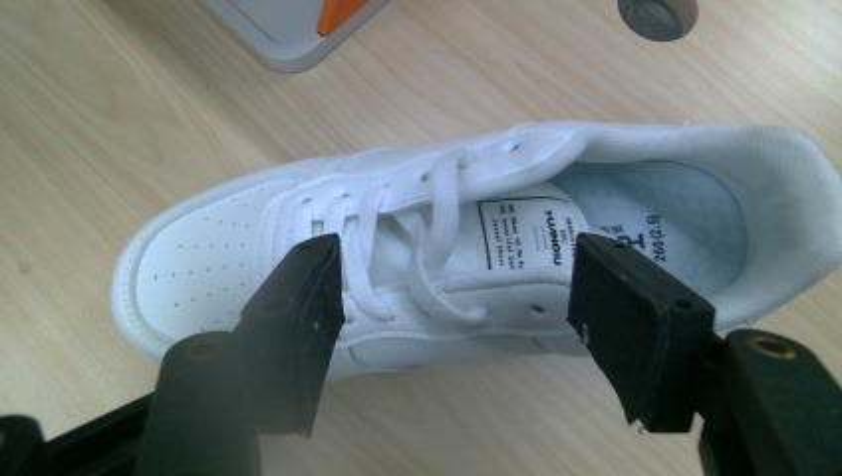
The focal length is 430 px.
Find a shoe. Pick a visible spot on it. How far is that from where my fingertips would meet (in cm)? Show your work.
Where the fingertips would meet: pixel (454, 262), depth: about 11.2 cm
Shoe: pixel (743, 213), depth: about 14.8 cm
Ahead = object depth - fingertip depth = 14.8 - 11.2 = 3.6 cm
Right of the fingertips: about 10.3 cm
Down from the fingertips: about -1.5 cm
Straight-line distance = sqrt(ahead^2 + right^2 + down^2) = sqrt(3.6^2 + 10.3^2 + (-1.5)^2) = 11.0 cm
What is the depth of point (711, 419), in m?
0.068
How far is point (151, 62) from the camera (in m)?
0.253
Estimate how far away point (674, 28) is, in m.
0.269
